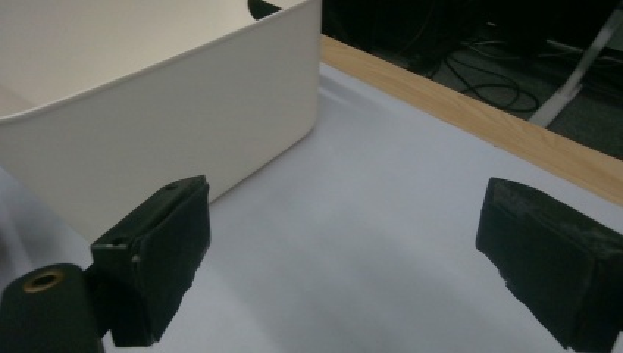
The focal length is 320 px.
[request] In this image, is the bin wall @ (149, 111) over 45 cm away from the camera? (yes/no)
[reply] No
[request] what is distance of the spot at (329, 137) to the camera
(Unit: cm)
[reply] Depth: 35.4 cm.
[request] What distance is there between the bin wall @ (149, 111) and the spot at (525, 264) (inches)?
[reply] My estimate is 7.7 in.
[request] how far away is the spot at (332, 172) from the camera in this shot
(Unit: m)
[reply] About 0.319 m from the camera.
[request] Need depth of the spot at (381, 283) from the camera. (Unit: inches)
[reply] Close to 9.6 in.
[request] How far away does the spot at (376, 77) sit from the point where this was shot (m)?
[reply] Its depth is about 0.472 m.
